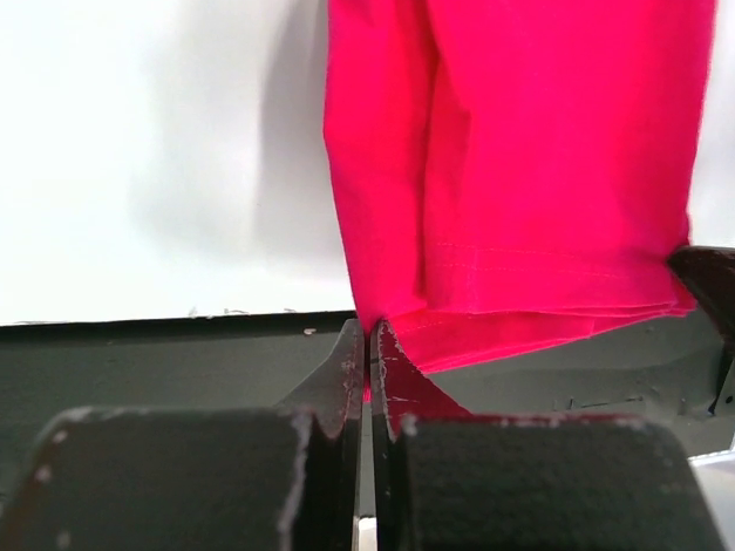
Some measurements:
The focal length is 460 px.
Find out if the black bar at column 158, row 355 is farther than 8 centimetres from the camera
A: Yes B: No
A: Yes
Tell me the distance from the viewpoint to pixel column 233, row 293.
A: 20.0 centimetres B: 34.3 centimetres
A: 20.0 centimetres
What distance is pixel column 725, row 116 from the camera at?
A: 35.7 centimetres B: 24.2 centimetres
B: 24.2 centimetres
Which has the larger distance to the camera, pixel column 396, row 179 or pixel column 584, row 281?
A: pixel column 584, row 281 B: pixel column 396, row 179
A: pixel column 584, row 281
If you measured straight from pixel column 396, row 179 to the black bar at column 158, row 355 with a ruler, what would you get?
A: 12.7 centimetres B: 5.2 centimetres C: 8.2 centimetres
A: 12.7 centimetres
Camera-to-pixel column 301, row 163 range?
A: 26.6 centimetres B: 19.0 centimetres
B: 19.0 centimetres
